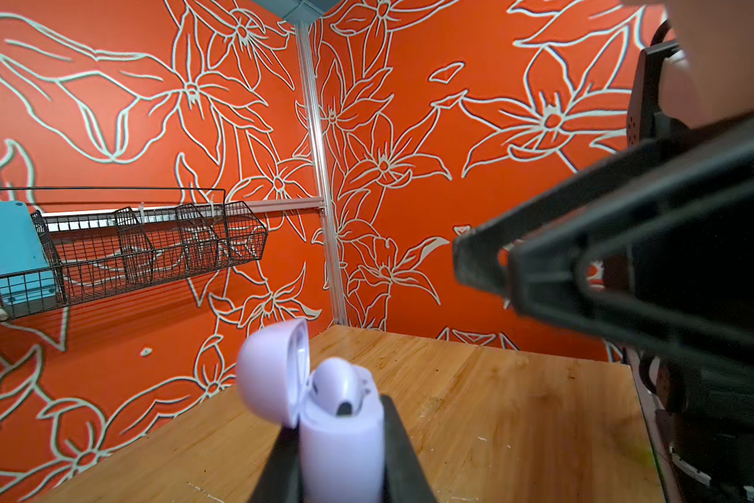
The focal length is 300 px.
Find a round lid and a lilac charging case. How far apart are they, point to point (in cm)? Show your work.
Round lid: pixel (272, 366), depth ≈ 7.0 cm
Lilac charging case: pixel (342, 441), depth ≈ 6.2 cm
Offset in the image plane ≈ 2.0 cm
Depth offset = 7.0 - 6.2 = 0.8 cm
Straight-line distance = √(offset in the image plane² + depth offset²) = √(2.0² + 0.8²) = 2.2 cm
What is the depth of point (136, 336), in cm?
58.8
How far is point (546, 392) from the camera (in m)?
0.50
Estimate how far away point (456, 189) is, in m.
0.76
